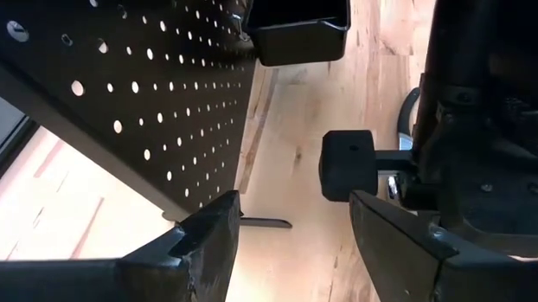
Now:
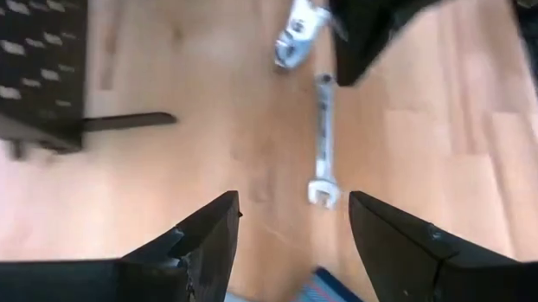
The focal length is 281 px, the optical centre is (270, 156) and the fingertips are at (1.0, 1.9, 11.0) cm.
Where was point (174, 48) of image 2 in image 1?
[295, 167]
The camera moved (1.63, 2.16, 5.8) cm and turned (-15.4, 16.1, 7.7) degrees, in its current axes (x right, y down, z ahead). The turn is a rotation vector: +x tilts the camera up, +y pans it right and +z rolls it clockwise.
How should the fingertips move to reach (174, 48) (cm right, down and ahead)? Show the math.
In image 1: (295, 167)
Lens distortion: small
Without the rotation = (295, 167) rotated by (15.4, -16.1, -7.7) degrees = (211, 91)
Disparity in y = 91 - 48 = 43 px
Pixels from centre = 91 - 156 = -65 px
Depth = (focal length * move down - pixels from centre * move ahead) / disparity = (281 * 2.16 - (-65) * 5.8) / 43 = (606.96 - (-377)) / 43 = 983.96 / 43 = 22.9 cm
Right of the camera = (x - centre x) * depth / focal length = (174 - 270) * 22.9 / 281 = -7.8 cm
Down from the camera = (y - centre y) * depth / focal length = (48 - 156) * 22.9 / 281 = -8.8 cm
Offset = (right, down, depth) - fingertips = (-7.8, -8.8, 22.9) - (1.0, 1.9, 11.0) = (-8.8, -10.7, 11.9) cm
Would closing now pinch that exact spot? no
